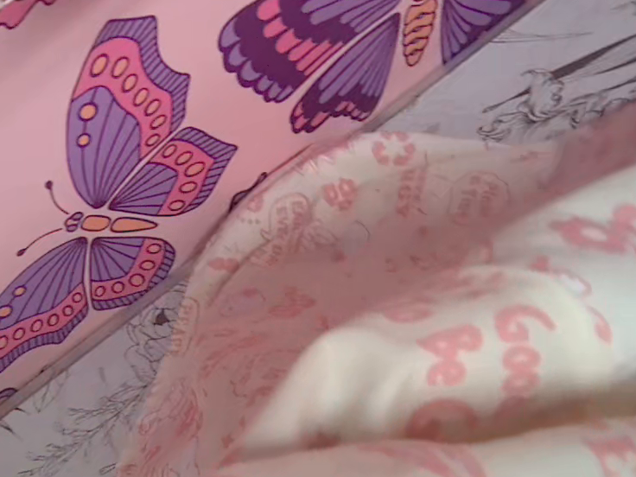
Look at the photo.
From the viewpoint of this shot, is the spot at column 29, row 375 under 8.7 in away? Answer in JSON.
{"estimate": false}
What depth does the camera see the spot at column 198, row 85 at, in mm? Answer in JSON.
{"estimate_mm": 453}
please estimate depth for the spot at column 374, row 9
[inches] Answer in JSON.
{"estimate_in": 20.2}
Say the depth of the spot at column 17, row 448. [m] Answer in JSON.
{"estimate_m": 0.467}
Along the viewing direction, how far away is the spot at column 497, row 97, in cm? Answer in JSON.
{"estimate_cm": 53.6}
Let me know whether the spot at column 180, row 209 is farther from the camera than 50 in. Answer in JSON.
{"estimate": false}
